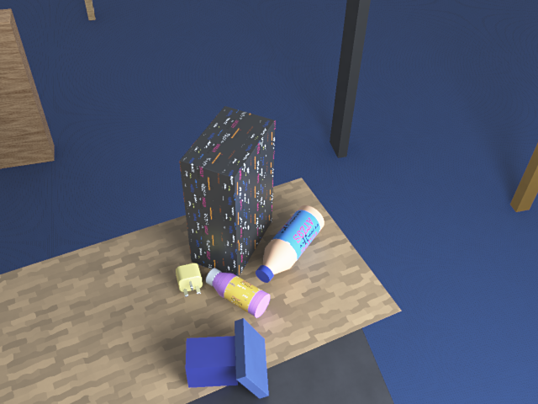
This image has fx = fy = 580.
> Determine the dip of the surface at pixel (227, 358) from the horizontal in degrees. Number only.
0
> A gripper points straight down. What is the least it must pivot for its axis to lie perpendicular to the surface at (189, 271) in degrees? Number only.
0
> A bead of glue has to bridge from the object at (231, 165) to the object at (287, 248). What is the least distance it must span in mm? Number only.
26
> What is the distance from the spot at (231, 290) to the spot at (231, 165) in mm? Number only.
228
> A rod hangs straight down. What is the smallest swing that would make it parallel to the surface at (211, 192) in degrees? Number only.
0
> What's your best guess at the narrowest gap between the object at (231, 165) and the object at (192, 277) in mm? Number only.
20
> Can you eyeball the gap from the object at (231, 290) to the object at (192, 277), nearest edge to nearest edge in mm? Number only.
8
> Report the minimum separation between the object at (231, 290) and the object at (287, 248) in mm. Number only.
24
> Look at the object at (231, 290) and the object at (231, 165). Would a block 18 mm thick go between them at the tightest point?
no
